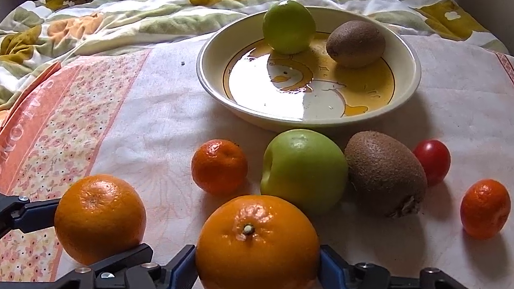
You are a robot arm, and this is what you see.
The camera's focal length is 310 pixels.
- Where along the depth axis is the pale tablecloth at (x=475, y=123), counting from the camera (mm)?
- Around 225 mm
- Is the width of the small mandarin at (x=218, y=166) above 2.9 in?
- Nope
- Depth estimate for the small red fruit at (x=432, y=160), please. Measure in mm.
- Around 179 mm
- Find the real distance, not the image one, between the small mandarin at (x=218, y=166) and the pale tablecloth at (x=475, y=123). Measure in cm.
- Around 23.3 cm
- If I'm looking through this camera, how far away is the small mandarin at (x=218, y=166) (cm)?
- Around 19.2 cm
